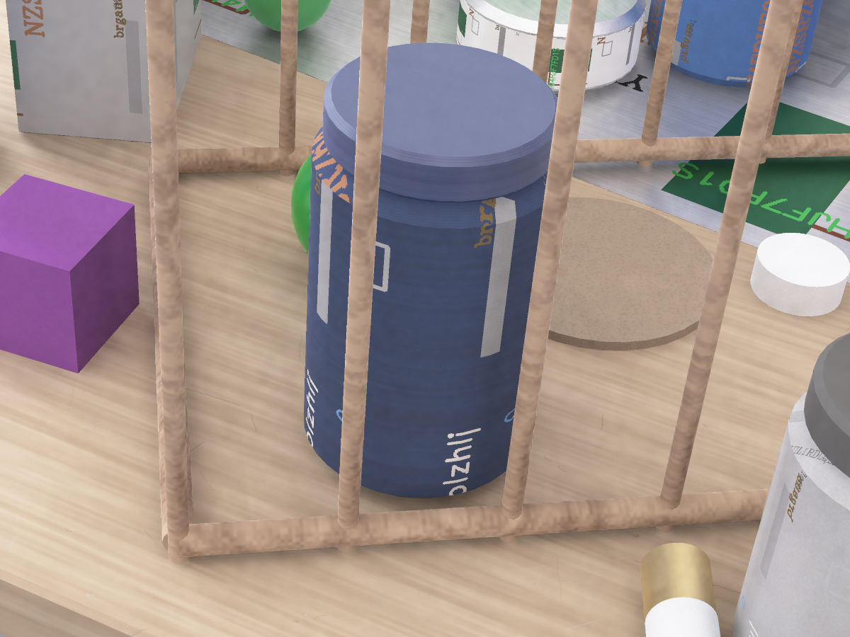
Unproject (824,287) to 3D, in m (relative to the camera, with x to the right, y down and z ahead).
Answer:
(0.148, -0.011, 0.591)

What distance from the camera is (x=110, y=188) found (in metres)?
0.64

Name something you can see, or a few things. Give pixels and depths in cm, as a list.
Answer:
- battery (678, 592): 45.6 cm
- coaster (626, 278): 60.4 cm

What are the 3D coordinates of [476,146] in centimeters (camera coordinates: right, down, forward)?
(1.4, -4.7, 43.3)

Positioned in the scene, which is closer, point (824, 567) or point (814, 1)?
point (824, 567)

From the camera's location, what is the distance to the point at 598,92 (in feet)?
2.37

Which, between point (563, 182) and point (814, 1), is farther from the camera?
point (814, 1)

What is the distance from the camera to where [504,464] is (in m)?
0.51

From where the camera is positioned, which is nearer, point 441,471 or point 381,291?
point 381,291

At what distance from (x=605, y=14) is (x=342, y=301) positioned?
294 millimetres

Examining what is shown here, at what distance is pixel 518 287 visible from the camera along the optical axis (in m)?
0.46

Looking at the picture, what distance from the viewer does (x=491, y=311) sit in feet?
1.51

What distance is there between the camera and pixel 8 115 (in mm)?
673

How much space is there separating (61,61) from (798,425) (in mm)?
357

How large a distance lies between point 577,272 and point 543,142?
16.8cm

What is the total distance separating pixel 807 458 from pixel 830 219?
26.8 centimetres

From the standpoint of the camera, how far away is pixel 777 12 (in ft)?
1.29

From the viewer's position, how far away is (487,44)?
0.71 metres
